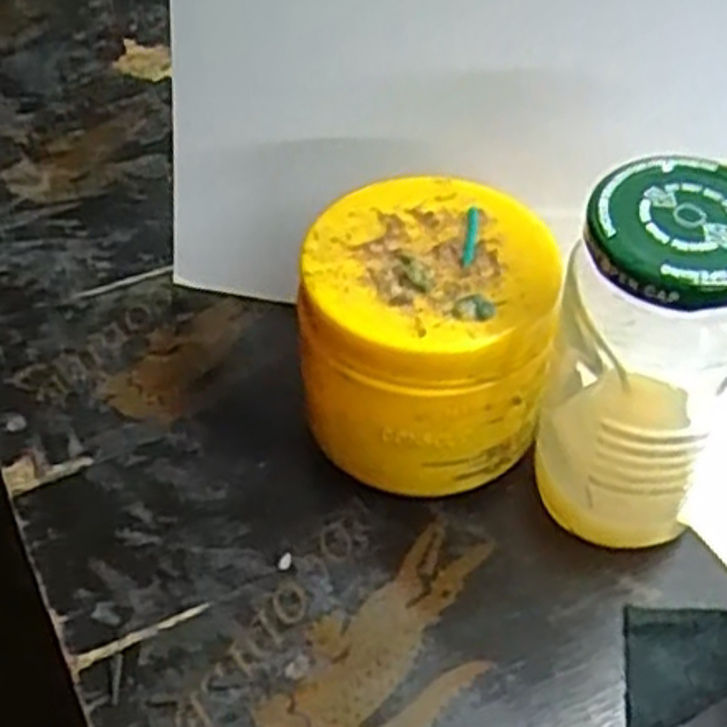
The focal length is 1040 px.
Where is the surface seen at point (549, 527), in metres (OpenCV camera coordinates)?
(0.069, 0.061, 0.392)

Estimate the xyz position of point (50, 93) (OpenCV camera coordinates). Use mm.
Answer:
(-178, -154, 588)

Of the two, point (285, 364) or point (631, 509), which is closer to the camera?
point (631, 509)

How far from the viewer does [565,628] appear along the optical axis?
0.368 m

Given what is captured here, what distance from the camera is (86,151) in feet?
1.829

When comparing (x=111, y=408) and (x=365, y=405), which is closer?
(x=365, y=405)

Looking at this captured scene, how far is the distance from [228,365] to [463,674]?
0.168m

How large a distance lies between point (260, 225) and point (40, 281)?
0.377ft

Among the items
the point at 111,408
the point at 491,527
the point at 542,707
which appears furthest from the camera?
the point at 111,408

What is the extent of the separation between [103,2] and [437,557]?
420 millimetres

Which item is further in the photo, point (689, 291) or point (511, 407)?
point (511, 407)

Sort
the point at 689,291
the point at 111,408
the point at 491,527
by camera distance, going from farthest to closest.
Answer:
the point at 111,408 → the point at 491,527 → the point at 689,291

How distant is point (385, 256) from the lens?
1.189 feet

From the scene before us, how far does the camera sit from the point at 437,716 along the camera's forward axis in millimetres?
350

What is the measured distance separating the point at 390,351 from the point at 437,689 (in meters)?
0.116

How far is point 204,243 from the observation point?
467 mm

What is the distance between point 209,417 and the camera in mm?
435

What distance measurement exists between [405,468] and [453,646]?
0.064 meters

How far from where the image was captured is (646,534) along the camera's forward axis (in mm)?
373

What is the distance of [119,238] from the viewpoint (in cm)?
51.0

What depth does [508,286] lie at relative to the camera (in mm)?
353

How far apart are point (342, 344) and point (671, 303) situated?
0.364ft

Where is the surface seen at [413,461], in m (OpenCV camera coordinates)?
(0.018, 0.035, 0.377)
